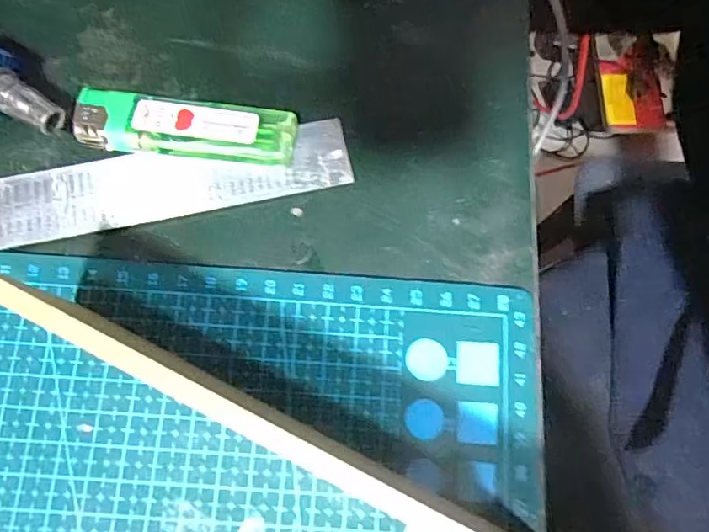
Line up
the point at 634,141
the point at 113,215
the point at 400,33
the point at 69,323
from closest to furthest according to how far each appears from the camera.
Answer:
the point at 69,323 < the point at 113,215 < the point at 400,33 < the point at 634,141

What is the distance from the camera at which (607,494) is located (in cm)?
32.4

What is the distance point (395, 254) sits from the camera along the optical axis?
0.19 m

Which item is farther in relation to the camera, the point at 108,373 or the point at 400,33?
the point at 400,33

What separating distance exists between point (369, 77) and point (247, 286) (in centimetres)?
9.4

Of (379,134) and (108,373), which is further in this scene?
(379,134)

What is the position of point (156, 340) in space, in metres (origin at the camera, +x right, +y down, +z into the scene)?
(-0.065, 0.024, 0.179)

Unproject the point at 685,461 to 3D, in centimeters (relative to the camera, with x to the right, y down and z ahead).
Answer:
(19.3, 11.4, 31.9)

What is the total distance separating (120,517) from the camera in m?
0.17

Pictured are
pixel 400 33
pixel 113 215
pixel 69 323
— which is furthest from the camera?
pixel 400 33

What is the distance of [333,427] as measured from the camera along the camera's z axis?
0.570 feet

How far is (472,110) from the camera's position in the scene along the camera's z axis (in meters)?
0.21

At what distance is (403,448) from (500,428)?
0.03 metres

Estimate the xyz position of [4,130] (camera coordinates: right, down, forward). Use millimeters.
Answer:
(-126, -49, 197)

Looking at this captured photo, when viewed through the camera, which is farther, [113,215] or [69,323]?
[113,215]

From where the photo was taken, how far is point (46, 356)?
0.18 meters

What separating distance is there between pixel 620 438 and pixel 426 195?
23.6 cm

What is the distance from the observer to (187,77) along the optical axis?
0.21 metres

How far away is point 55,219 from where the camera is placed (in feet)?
0.62

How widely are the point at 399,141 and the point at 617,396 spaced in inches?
9.71

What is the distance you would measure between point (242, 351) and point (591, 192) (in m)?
0.46

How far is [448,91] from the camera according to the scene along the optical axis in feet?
0.69

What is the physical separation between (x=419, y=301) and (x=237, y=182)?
77 mm
